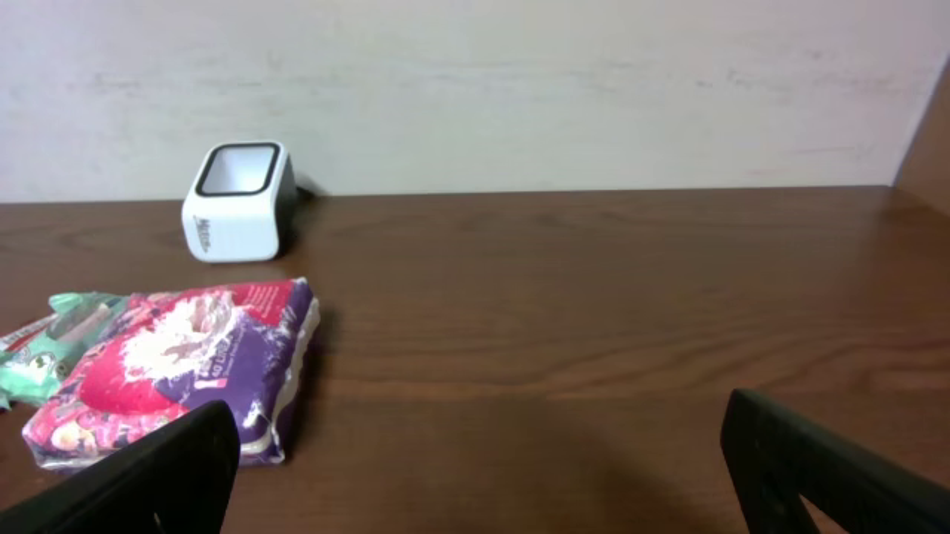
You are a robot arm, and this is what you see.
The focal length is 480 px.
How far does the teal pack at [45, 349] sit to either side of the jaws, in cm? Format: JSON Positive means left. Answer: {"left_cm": 26.3}
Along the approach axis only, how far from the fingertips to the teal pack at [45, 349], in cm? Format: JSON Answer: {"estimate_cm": 17.2}
